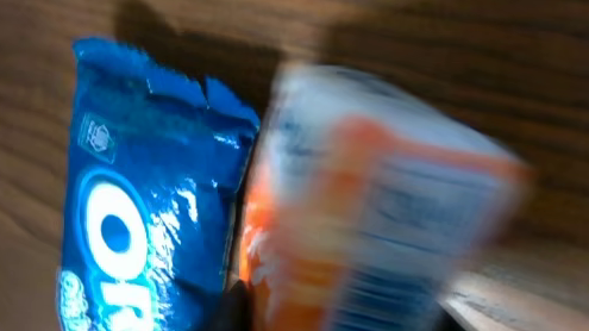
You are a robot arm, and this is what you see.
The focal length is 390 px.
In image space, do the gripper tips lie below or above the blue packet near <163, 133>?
Below.
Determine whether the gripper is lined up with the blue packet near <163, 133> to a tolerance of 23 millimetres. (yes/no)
No
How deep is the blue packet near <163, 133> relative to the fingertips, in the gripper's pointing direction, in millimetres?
17 millimetres.
